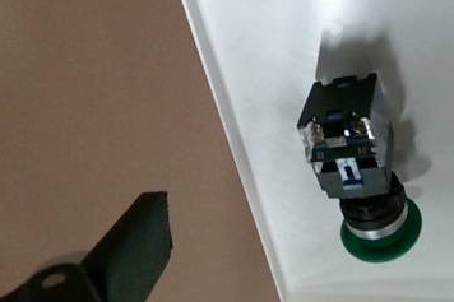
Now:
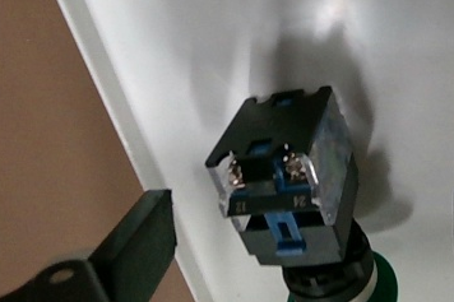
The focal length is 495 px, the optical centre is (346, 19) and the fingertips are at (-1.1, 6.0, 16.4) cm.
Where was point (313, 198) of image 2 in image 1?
[372, 148]
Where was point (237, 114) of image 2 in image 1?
[310, 92]
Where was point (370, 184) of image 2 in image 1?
[401, 144]
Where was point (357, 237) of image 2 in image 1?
[395, 179]
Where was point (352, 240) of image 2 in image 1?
[393, 180]
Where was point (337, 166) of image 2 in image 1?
[383, 128]
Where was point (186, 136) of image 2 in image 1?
[268, 109]
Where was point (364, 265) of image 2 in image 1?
[400, 199]
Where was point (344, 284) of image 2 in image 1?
[387, 211]
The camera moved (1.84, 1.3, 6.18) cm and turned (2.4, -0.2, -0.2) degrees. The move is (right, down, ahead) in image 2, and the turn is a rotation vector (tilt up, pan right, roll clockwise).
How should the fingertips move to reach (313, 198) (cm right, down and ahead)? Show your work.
Match in image 1: (372, 148)
Lens distortion: small
With the camera's turn undone = (372, 148) rotated by (-2.4, 0.2, 0.2) degrees = (374, 171)
Parallax in x = 374 - 313 = 61 px
Pixels from centre = 374 - 346 = 28 px
Depth = (focal length · move right - pixels from centre · move ahead) / parallax = (495 · 1.84 - 28 · 6.18) / 61 = (910.8 - 173.04) / 61 = 737.76 / 61 = 12.1 cm
Right of the camera = (x - centre x) · depth / focal length = (313 - 346) · 12.1 / 495 = -0.8 cm
Down from the camera = (y - centre y) · depth / focal length = (198 - 19) · 12.1 / 495 = 4.4 cm
From the fingertips = (right, down, depth) - fingertips = (-0.8, 4.4, 12.1) - (-1.1, 6.0, 16.4) = (0.3, -1.6, -4.3) cm
Is that point where the fingertips would close? no
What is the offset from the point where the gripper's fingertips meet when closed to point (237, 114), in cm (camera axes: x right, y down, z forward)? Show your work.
Match in image 1: (310, 92)
Lens distortion: small
With the camera's turn undone = (310, 92) rotated by (-2.4, 0.2, 0.2) degrees = (311, 113)
Parallax in x = 311 - 237 = 74 px
Pixels from centre = 311 - 346 = -35 px
Depth = (focal length · move right - pixels from centre · move ahead) / parallax = (495 · 1.84 - (-35) · 6.18) / 74 = (910.8 - (-216.3)) / 74 = 1127.1 / 74 = 15.2 cm
Right of the camera = (x - centre x) · depth / focal length = (237 - 346) · 15.2 / 495 = -3.3 cm
Down from the camera = (y - centre y) · depth / focal length = (114 - 19) · 15.2 / 495 = 2.9 cm
From the fingertips = (right, down, depth) - fingertips = (-3.3, 2.9, 15.2) - (-1.1, 6.0, 16.4) = (-2.2, -3.1, -1.2) cm
Is that point where the fingertips would close? no
